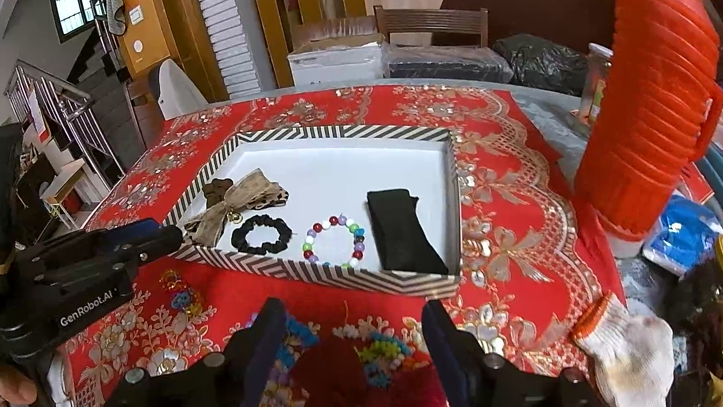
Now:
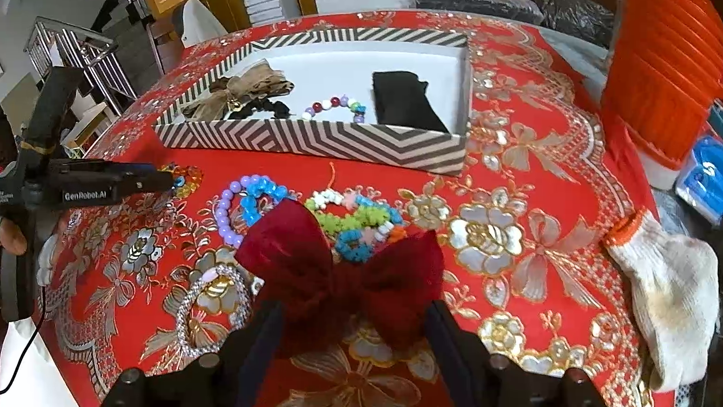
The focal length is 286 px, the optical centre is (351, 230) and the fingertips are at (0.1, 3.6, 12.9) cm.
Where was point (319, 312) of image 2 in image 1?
out of view
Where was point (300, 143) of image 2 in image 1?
[312, 278]
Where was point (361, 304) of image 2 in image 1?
out of view
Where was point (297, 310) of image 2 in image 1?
out of view
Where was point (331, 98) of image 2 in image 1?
[330, 218]
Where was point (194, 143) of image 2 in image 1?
[201, 261]
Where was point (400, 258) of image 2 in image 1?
[414, 389]
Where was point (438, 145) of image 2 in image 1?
[436, 283]
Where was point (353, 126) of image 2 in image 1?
[363, 271]
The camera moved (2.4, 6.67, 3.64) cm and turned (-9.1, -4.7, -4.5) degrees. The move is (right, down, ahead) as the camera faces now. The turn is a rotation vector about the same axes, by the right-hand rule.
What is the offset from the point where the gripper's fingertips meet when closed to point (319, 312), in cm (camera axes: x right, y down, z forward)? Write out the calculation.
Same point in image 1: out of view, so can't triangulate
Depth by eye ≈ 13.7 cm
Right of the camera ≈ -1.6 cm
Down from the camera ≈ 4.1 cm
Offset = (right, down, depth) - fingertips = (-1.6, 4.1, 13.7) - (0.1, 3.6, 12.9) = (-1.7, 0.5, 0.8) cm
Between the fingers? maybe
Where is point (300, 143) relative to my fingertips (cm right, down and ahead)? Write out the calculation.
Same point in image 1: (312, 278)
Lens distortion: small
With the camera's turn undone = (312, 278) rotated by (9.1, 4.7, 4.5) degrees = (334, 230)
Shift in y = 230 - 143 = 87 px
Pixels from centre = 230 - 230 = 0 px
Depth = (focal length · move down - pixels from centre · move ahead) / shift = (286 · 6.67 - 0 · 3.64) / 87 = (1907.62 - 0) / 87 = 1907.62 / 87 = 21.9 cm
Right of the camera ≈ -4.0 cm
Down from the camera ≈ -7.0 cm
Offset = (right, down, depth) - fingertips = (-4.0, -7.0, 21.9) - (0.1, 3.6, 12.9) = (-4.1, -10.6, 9.0) cm
Between the fingers? no
